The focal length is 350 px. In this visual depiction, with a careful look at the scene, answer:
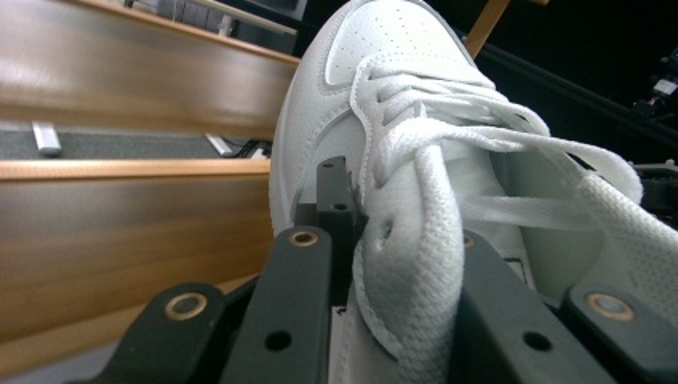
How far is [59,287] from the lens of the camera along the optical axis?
27.6 cm

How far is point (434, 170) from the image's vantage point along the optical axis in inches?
3.31

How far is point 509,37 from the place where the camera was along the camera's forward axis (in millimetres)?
1181

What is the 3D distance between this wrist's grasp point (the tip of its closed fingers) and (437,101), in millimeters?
42

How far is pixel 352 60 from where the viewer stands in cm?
16.0

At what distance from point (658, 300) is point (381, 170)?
71 mm

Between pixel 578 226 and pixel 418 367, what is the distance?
2.58 inches

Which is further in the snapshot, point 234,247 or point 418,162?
point 234,247

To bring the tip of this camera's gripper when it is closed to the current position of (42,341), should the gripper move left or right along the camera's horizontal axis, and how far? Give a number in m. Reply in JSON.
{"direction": "left", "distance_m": 0.210}

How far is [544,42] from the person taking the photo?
3.674 ft

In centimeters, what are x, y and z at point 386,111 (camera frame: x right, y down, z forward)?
(1.6, -2.8, 12.2)

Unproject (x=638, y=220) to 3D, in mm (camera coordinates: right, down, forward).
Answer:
(72, 7, 83)

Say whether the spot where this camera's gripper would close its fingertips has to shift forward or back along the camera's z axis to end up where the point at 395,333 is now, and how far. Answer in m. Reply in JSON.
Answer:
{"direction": "back", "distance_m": 0.036}

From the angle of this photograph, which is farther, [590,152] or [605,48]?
[605,48]

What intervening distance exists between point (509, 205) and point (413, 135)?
43mm

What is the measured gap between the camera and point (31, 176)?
1.153ft

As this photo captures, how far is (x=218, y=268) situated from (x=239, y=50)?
0.780 feet

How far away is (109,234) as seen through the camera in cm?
33.9

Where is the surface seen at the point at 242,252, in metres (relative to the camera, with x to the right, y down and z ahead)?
(-0.111, 0.068, 0.397)

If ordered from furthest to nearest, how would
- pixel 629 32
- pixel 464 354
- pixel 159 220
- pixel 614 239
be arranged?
1. pixel 629 32
2. pixel 159 220
3. pixel 614 239
4. pixel 464 354

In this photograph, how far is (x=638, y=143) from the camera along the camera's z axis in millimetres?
981

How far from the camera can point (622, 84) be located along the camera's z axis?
101.3cm

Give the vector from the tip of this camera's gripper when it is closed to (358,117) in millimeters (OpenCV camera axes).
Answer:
(3, -23, 22)

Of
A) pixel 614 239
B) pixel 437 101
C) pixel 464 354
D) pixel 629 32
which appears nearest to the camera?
pixel 464 354

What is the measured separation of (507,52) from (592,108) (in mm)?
327

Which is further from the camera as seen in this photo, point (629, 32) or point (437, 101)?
point (629, 32)

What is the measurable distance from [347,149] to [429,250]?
0.067 m
